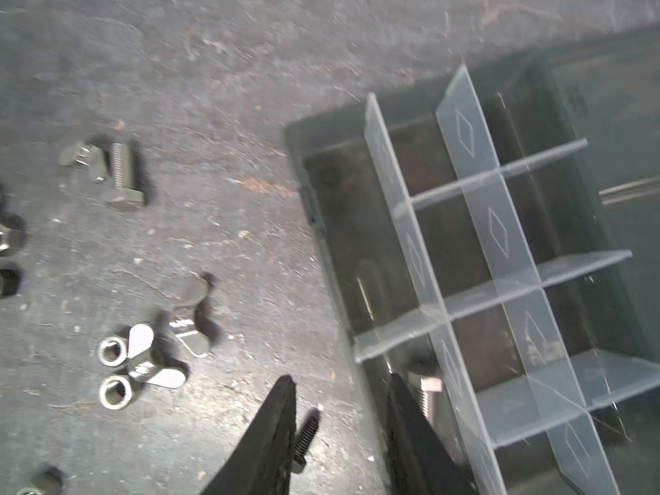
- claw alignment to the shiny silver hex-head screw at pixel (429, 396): right: 6.6 centimeters / down: 9.9 centimeters
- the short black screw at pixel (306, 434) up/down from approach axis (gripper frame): down: 12.8 centimeters
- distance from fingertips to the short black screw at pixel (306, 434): 14.4 centimeters
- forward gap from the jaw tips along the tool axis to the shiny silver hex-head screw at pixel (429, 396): 6.9 centimeters
